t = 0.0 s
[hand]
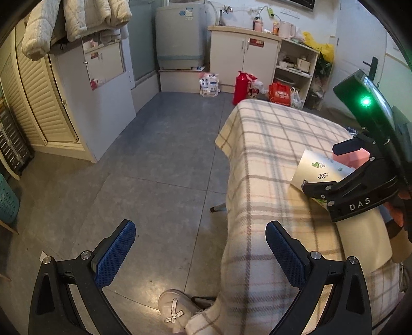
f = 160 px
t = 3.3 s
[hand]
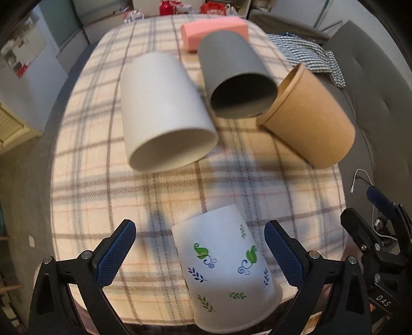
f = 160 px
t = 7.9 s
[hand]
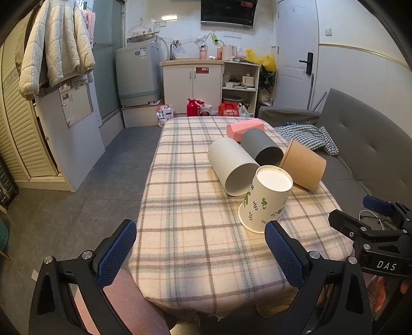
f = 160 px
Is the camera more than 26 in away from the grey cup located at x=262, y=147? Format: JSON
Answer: {"estimate": false}
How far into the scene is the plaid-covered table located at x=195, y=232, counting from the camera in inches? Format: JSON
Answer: {"estimate_in": 8.5}
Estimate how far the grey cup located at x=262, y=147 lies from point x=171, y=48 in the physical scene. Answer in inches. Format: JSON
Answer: {"estimate_in": 86.9}
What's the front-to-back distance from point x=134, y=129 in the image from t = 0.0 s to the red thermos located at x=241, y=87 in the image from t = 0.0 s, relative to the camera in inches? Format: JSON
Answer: {"estimate_in": 7.1}
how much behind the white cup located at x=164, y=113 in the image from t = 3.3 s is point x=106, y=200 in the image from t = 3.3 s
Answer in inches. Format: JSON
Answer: {"estimate_in": 1.7}
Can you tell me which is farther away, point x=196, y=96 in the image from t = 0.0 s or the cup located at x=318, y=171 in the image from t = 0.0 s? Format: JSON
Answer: {"estimate": "point x=196, y=96 in the image from t = 0.0 s"}
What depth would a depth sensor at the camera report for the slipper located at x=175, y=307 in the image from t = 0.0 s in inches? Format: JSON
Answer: {"estimate_in": 13.0}
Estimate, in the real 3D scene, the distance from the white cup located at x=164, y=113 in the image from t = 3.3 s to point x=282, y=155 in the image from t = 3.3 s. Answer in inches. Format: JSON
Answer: {"estimate_in": 5.4}
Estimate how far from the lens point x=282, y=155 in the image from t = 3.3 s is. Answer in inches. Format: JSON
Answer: {"estimate_in": 6.6}
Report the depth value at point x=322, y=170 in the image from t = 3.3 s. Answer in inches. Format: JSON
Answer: {"estimate_in": 6.7}
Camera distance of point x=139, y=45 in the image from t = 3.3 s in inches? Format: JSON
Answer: {"estimate_in": 8.3}
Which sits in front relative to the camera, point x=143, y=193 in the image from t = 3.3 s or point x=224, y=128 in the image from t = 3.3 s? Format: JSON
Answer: {"estimate": "point x=143, y=193 in the image from t = 3.3 s"}
